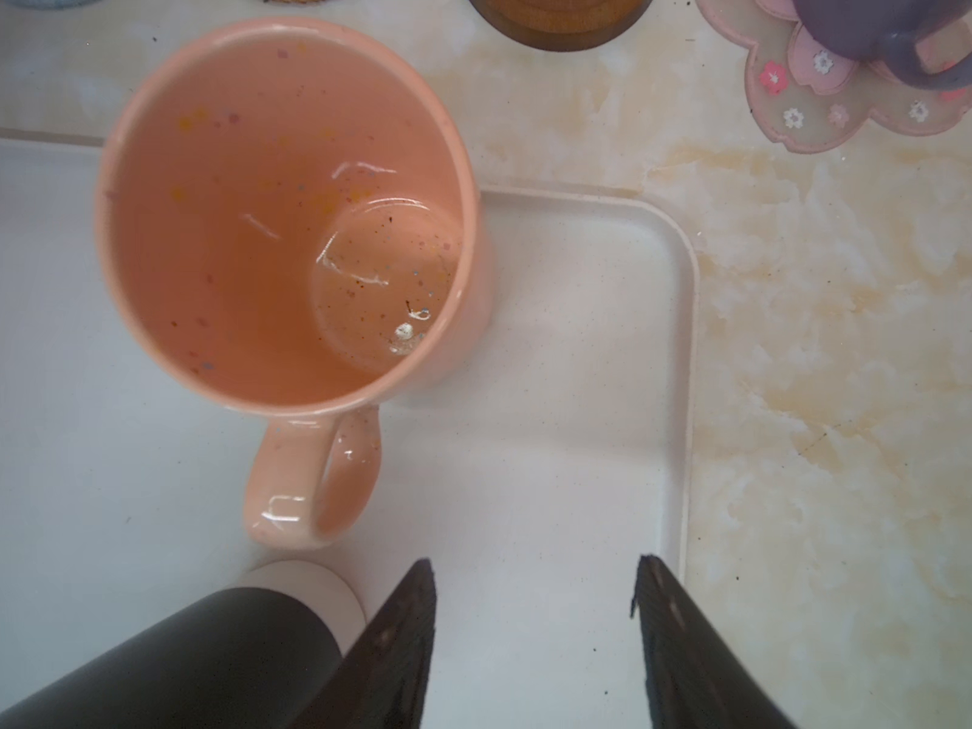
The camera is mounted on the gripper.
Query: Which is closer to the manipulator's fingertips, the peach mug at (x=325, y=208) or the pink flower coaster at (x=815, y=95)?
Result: It's the peach mug that's closer.
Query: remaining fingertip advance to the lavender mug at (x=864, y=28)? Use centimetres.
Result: Looks like 16.5 cm.
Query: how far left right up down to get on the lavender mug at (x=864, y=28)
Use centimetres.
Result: Adjust 14.9 cm right and 12.8 cm up.
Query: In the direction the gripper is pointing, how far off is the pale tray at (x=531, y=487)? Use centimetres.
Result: About 8.1 cm along the axis.
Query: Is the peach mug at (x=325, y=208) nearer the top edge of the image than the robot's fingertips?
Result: Yes.
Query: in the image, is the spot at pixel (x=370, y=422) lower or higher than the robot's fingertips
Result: In the image, the spot at pixel (x=370, y=422) appears higher than the robot's fingertips.
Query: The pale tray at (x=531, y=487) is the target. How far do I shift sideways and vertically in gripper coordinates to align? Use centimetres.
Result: It's 0.1 cm left and 4.8 cm down in the gripper's frame.
